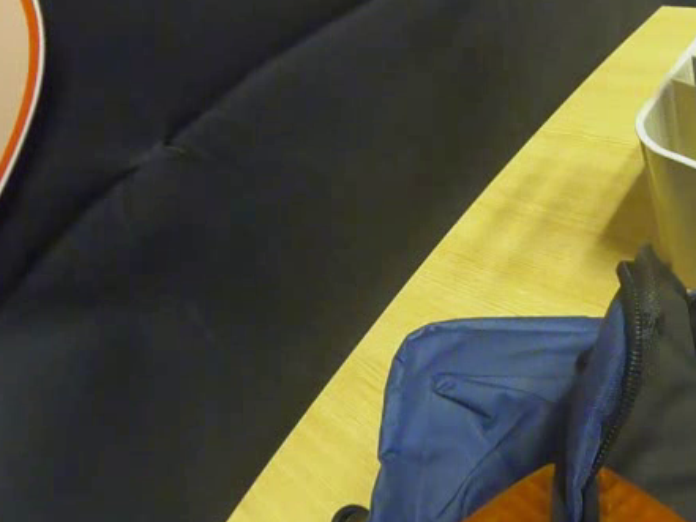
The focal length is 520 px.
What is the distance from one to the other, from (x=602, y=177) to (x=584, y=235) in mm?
99

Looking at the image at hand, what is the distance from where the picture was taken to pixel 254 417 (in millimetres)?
478

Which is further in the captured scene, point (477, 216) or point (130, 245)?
point (477, 216)

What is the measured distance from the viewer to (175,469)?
1.400 feet

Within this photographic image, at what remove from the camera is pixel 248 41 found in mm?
326

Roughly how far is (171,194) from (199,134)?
0.050m

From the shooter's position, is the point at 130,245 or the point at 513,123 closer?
the point at 130,245

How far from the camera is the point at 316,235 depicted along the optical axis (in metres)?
0.451

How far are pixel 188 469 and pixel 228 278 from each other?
214 mm

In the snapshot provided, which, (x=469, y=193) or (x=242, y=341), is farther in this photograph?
(x=469, y=193)

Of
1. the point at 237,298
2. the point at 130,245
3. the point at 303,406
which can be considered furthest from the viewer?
the point at 303,406

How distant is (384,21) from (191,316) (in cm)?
30.9

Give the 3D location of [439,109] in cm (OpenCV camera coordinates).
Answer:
(8.3, -17.0, 47.7)

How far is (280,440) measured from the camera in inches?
20.12

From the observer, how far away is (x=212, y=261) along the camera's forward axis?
0.392m

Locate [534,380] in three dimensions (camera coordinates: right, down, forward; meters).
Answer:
(0.124, 0.095, 0.320)

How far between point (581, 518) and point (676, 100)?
381mm

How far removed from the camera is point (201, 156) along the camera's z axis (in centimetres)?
35.0

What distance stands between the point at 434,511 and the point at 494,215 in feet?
1.286

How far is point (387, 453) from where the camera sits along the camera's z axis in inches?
13.11

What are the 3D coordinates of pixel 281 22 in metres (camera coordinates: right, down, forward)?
(-0.064, -0.190, 0.333)

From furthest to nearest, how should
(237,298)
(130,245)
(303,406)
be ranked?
(303,406) > (237,298) > (130,245)

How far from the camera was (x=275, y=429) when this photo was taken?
502mm
